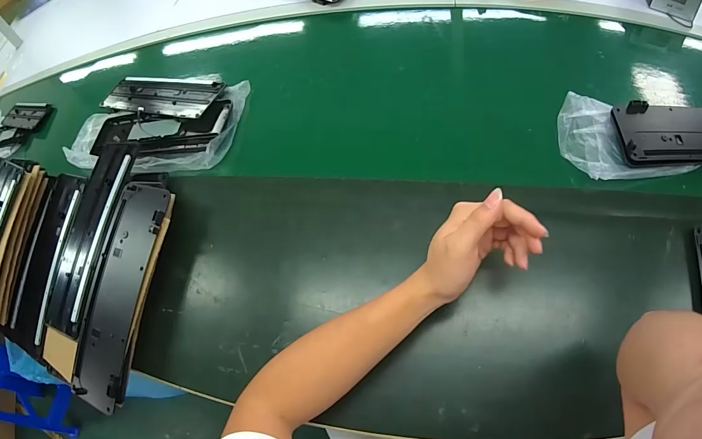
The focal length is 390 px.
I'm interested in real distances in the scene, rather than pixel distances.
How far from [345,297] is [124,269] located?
333 mm

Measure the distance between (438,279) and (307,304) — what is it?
0.666 ft

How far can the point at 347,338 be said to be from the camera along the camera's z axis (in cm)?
37.8

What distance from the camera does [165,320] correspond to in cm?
54.0

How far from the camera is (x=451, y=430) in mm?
401

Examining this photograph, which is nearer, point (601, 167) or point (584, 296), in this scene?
point (584, 296)

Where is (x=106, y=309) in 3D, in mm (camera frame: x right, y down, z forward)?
(-363, 137, 490)

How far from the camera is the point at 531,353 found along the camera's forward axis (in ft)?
1.347

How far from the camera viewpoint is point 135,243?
52.1cm

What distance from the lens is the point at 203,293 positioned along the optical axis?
0.540 m

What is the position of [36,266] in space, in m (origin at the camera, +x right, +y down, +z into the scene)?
(-0.605, 0.096, 0.568)

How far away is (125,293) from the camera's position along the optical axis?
0.495 m

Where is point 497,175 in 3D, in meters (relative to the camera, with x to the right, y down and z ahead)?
(0.203, -0.060, 0.516)

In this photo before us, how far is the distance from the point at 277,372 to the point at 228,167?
0.376 metres

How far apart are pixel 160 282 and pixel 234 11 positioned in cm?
62.3

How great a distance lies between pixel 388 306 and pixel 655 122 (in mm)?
506

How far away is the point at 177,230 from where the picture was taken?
59.6 cm

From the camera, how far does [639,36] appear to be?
66.7cm

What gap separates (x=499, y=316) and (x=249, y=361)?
32.4 cm
